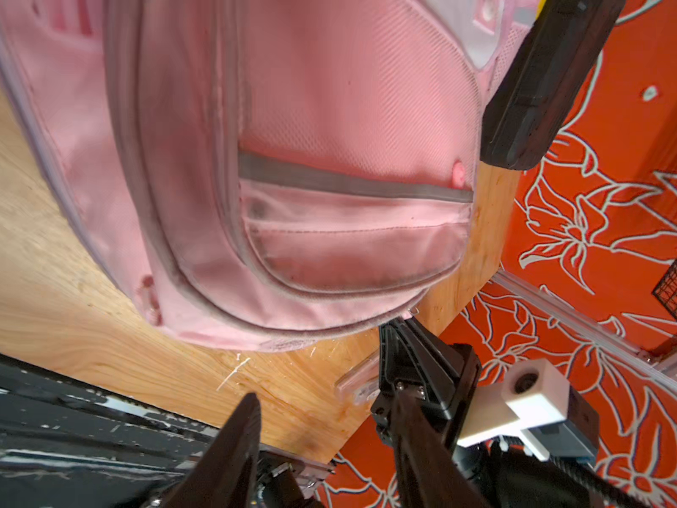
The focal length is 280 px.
the point at <459, 357> camera range - 259 millimeters
the point at <473, 283> camera distance - 802 millimeters
the point at <459, 357> distance from the point at <516, 418> - 61 millimeters
